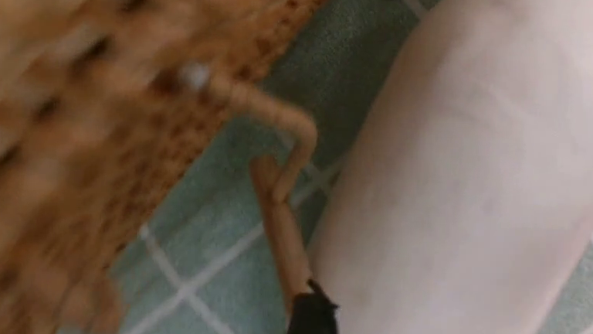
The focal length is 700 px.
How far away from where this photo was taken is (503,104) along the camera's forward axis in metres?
0.14

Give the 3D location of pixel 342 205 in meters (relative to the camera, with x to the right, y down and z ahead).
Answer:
(0.011, 0.009, 0.160)

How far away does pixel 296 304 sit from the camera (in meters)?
0.11

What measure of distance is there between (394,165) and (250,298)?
0.234ft

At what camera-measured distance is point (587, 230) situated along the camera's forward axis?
152 millimetres

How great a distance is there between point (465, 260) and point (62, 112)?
0.306ft

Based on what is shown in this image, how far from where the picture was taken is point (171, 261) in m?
0.20

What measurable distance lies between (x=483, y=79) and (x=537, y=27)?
1.6 cm

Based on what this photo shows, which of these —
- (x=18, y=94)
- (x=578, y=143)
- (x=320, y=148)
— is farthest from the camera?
(x=320, y=148)

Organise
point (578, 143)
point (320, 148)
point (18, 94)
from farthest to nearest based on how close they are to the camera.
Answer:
point (320, 148)
point (578, 143)
point (18, 94)

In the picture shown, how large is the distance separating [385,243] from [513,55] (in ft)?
0.15

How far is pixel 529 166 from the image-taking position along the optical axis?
0.14 meters

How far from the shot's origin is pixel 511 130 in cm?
14.4

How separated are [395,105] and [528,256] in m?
0.04

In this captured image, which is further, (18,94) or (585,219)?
(585,219)

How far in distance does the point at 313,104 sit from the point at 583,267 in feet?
0.28

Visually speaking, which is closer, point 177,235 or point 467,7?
point 467,7

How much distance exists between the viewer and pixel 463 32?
152 mm

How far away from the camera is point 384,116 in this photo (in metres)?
0.16

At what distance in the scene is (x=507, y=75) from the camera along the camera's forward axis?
5.72 inches

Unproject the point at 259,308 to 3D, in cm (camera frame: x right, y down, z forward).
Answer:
(-1.1, 4.1, 20.1)

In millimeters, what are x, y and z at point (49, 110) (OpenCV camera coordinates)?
(-28, -7, 79)

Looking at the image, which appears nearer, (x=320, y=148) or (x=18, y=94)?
(x=18, y=94)
